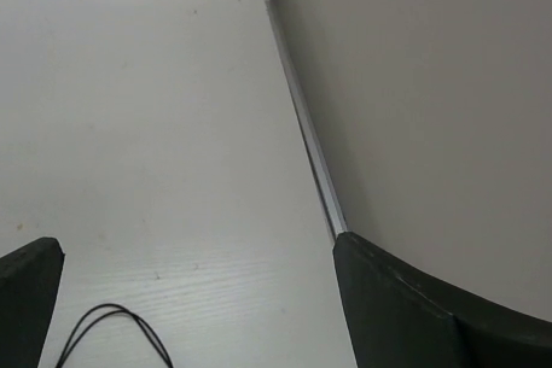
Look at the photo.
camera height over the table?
It's 44.2 centimeters up.

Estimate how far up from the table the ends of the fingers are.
The drop is 30.0 centimeters.

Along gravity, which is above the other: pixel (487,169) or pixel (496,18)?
It's pixel (496,18).

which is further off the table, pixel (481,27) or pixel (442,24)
It's pixel (481,27).

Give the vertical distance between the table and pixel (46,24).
It's 0.0 centimeters up.

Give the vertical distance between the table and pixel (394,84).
Its height is 10.7 centimeters.

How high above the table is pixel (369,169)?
Its height is 2.8 centimeters.

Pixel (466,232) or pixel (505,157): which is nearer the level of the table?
It's pixel (466,232).

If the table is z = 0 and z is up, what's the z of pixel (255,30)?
Its height is 0.0 centimeters.

